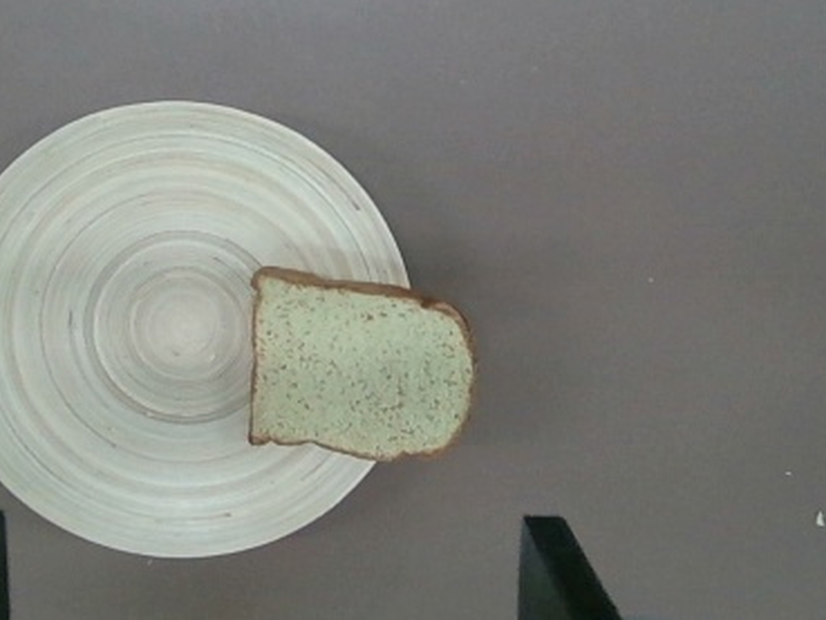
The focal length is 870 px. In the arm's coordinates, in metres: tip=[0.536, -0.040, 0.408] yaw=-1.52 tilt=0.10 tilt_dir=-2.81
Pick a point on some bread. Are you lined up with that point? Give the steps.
Bread: at (363, 372)
Where the gripper would land: (288, 191)
Gap right in the image ≈ 0.043 m
Gap up in the image ≈ -0.110 m
Image right, in the arm's axes = (cos(yaw), sin(yaw)) = (cos(-1.52), sin(-1.52)) = (0.051, -0.999)
Image up, in the arm's axes = (-sin(yaw), cos(yaw)) = (0.999, 0.051)
Move = gap right × image right + gap up × image up = 0.043 × (0.051, -0.999) + (-0.110) × (0.999, 0.051) = (-0.108, -0.049) m
New position = tip + move = (0.536, -0.040) + (-0.108, -0.049) = (0.428, -0.089) m
Distance to move = √((-0.108)² + (-0.049)²) = 0.119 m
Lined up (within 0.02 m)? 0.119 ≥ 0.02, so no
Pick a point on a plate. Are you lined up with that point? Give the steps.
Plate: at (95, 327)
Where the gripper would land: (288, 191)
Gap right in the image ≈ -0.129 m
Gap up in the image ≈ -0.089 m
Image right, in the arm's axes = (cos(yaw), sin(yaw)) = (cos(-1.52), sin(-1.52)) = (0.051, -0.999)
Image up, in the arm's axes = (-sin(yaw), cos(yaw)) = (0.999, 0.051)
Move = gap right × image right + gap up × image up = -0.129 × (0.051, -0.999) + (-0.089) × (0.999, 0.051) = (-0.095, 0.124) m
New position = tip + move = (0.536, -0.040) + (-0.095, 0.124) = (0.441, 0.084) m
Distance to move = √((-0.095)² + 0.124²) = 0.156 m
Lined up (within 0.02 m)? 0.156 ≥ 0.02, so no
